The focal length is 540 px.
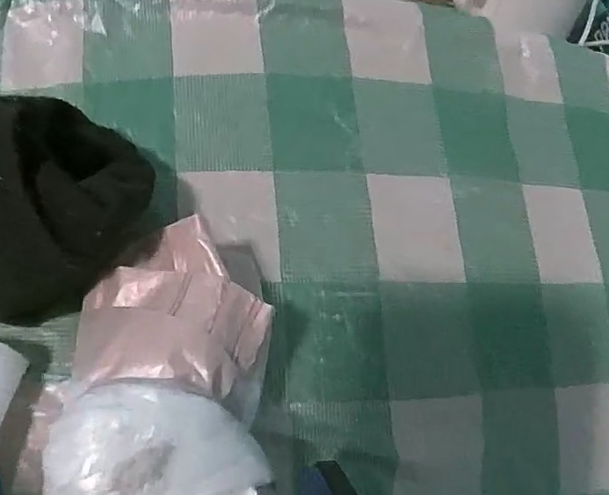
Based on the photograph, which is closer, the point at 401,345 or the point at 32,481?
the point at 32,481

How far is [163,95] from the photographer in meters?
0.165

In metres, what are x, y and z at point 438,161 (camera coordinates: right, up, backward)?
(0.046, 0.029, -0.177)

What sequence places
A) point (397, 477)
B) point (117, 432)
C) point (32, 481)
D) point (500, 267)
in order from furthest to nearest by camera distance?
point (500, 267) > point (397, 477) > point (32, 481) > point (117, 432)

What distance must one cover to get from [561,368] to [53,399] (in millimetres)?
155

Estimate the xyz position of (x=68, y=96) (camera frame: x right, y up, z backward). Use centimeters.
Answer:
(-7.3, 5.1, -16.0)

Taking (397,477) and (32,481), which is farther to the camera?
(397,477)

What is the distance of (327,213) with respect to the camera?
6.44 inches

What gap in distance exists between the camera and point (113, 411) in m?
0.096

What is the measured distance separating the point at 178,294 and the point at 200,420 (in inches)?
1.19

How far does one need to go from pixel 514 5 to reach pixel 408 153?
549 mm

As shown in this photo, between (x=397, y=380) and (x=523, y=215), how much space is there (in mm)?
75

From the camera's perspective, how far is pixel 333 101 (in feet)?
0.574

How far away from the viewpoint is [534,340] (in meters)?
0.163

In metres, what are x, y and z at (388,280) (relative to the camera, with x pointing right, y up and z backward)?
(0.025, -0.009, -0.160)

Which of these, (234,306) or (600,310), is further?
(600,310)

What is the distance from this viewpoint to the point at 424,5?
0.187 metres

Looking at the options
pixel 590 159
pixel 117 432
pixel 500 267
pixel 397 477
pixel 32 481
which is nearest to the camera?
pixel 117 432

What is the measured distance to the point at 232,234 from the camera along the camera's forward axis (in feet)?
0.512

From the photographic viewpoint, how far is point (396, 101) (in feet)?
0.588

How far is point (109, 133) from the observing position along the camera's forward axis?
136 millimetres

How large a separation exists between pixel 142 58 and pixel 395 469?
0.484 ft

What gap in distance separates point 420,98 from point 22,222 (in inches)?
5.30
